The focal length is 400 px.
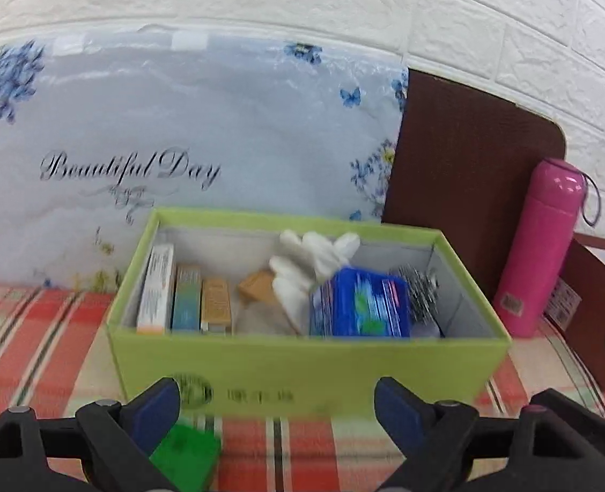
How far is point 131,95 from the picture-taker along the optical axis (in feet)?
0.97

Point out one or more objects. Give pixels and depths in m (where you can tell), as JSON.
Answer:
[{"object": "green open box", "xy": [304, 361], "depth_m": 0.239}, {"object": "small green block", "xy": [183, 460], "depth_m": 0.214}, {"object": "floral board", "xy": [164, 160], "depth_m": 0.329}, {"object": "pink flask", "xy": [543, 246], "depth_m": 0.362}, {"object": "steel scouring ball", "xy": [419, 291]}]

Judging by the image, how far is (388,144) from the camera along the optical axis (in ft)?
1.15

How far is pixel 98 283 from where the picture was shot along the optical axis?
1.244 ft

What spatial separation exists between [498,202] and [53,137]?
0.45m

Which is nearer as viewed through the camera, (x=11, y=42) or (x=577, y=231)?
(x=11, y=42)

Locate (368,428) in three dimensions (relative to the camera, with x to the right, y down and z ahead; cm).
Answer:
(5.3, 13.9, 28.2)

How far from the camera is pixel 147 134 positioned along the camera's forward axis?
315 millimetres

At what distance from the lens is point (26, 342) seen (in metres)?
0.29

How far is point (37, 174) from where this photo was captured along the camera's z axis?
312 mm

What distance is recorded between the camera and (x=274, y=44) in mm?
299

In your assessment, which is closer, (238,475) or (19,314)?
(238,475)

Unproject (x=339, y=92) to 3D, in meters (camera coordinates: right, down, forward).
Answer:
(0.032, -0.131, 0.321)

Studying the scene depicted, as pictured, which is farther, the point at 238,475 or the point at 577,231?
the point at 577,231

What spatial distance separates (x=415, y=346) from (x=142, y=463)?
20.5cm

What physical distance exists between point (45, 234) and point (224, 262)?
189 mm

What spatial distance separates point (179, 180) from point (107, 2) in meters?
0.18

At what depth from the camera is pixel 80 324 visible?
32.2 cm
